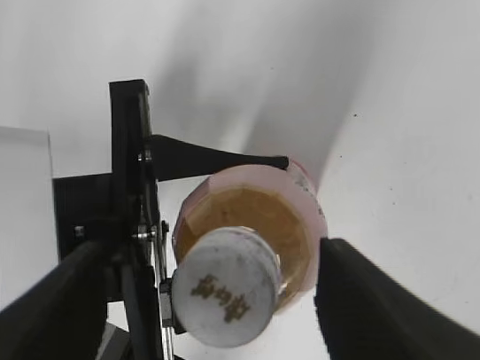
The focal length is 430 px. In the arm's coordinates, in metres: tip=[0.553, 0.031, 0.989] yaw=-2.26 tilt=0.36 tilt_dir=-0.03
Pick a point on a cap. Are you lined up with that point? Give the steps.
Cap: pixel (228, 287)
Spot straight below the gripper: (213, 272)
Error right in the picture ≈ 0.005 m
Error up in the picture ≈ -0.002 m
Picture right, in the arm's axes = (cos(yaw), sin(yaw)) = (cos(-2.26), sin(-2.26)) = (-0.636, -0.772)
Picture up, in the arm's axes = (-sin(yaw), cos(yaw)) = (0.772, -0.636)
Move = error right * picture right + error up * picture up = 0.005 * (-0.636, -0.772) + (-0.002) * (0.772, -0.636) = (-0.005, -0.003) m
Goal = tip + move = (0.553, 0.031) + (-0.005, -0.003) = (0.548, 0.028) m
Length of the move = sqrt((-0.005)^2 + (-0.003)^2) = 0.006 m
Lined up (within 0.02 m)? 0.006 < 0.02, so yes
